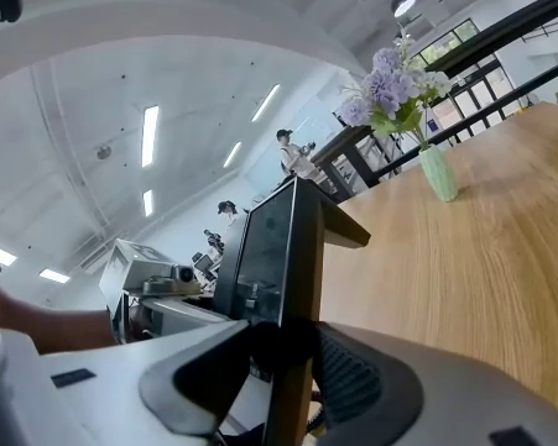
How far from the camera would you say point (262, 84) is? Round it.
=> about 4.1 m
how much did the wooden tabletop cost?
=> can't tell from the photo
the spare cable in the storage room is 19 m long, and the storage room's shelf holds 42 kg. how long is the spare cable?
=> 19 m
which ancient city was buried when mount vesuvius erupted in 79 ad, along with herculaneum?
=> pompeii
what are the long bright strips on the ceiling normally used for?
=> lighting up the room
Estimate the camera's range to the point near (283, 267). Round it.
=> about 0.1 m
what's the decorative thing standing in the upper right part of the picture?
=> it's a pale green vase with purple and white flowers in it.
